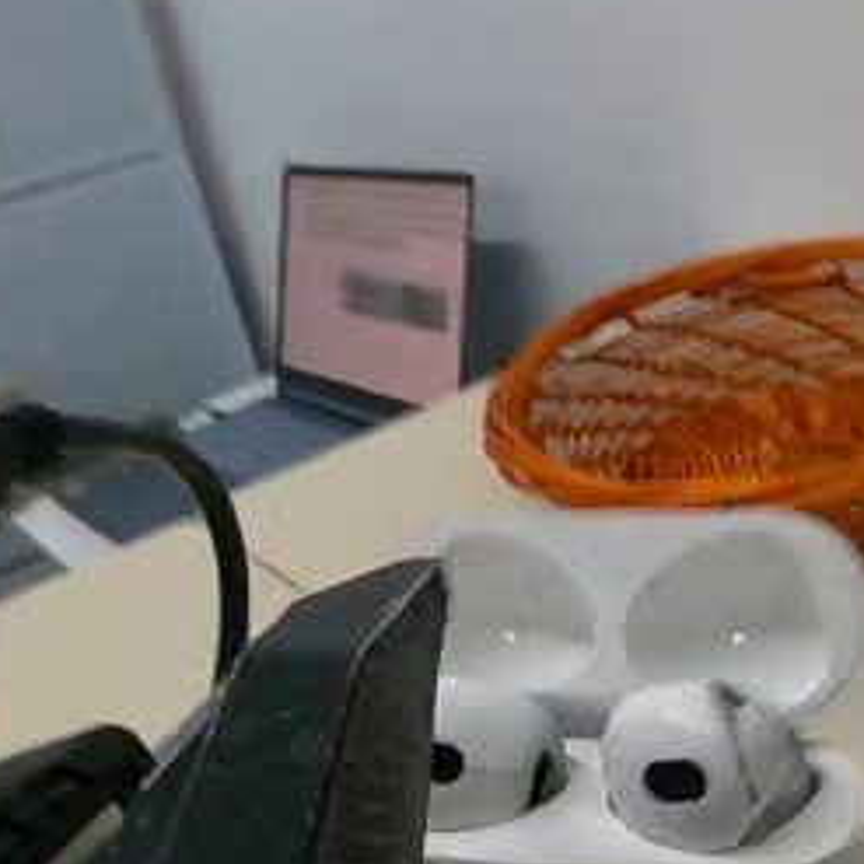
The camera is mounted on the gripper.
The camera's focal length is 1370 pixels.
Would the earbud at (x=708, y=767) go between two walls 0.9 centimetres apart?
No.

Along the viewing direction, how far away is the earbud at (x=708, y=767) (centimeters)? Roughly is fine.
The depth is 12 centimetres.

